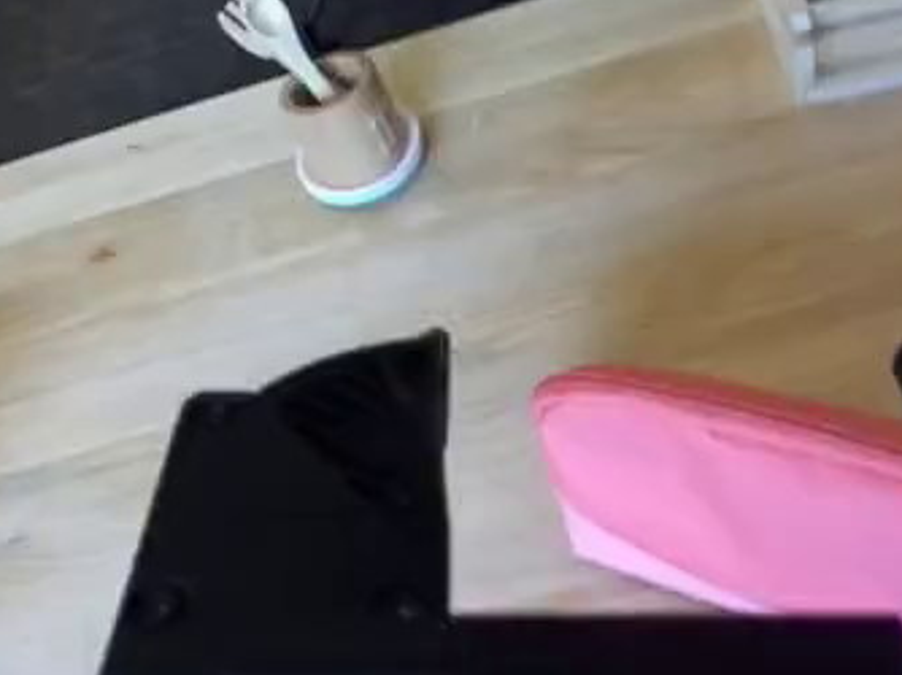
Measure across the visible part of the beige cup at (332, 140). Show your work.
Physical size: about 6.4 cm
Edge pixels: (297, 162), (392, 104)
Size in pixels = sqrt((392 - 297)^2 + (162 - 104)^2) = 111 px
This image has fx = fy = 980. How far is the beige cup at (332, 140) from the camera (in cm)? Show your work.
Depth = focal length * physical size / size in pixels = 980 * 6.4 / 111 = 56.5 cm
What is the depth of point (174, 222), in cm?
60.5
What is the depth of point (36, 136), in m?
2.282
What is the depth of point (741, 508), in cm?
34.1
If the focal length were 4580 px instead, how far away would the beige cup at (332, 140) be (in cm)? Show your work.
Depth = focal length * physical size / size in pixels = 4580 * 6.4 / 111 = 264.1 cm
